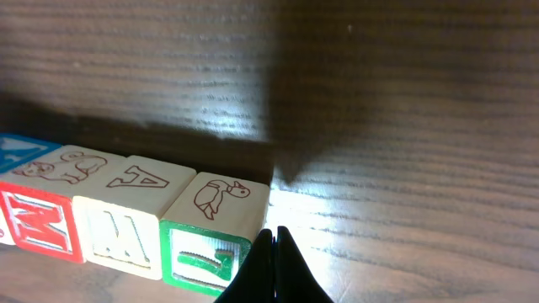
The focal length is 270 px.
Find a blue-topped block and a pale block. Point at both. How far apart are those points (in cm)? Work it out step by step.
Blue-topped block: at (21, 148), depth ≈ 10.9 cm
Pale block: at (122, 205), depth ≈ 8.6 cm
Gap across the image ≈ 5.6 cm
Depth gap = 10.9 - 8.6 = 2.3 cm
Straight-line distance = √(gap across the image² + depth gap²) = √(5.6² + 2.3²) = 6.1 cm
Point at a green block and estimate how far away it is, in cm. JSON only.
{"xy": [188, 263], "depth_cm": 8.7}
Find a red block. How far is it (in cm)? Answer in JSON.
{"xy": [38, 211], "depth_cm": 9.1}
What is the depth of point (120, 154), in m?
0.116
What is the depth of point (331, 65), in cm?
9.1
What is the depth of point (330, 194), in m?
0.110
